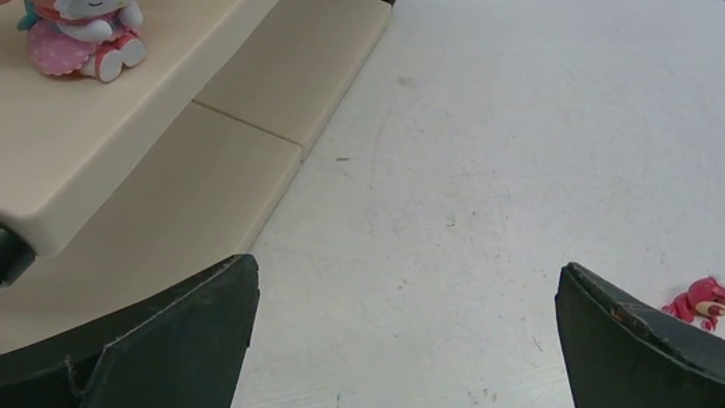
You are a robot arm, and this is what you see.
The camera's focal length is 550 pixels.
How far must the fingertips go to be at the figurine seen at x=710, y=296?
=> 39.3cm
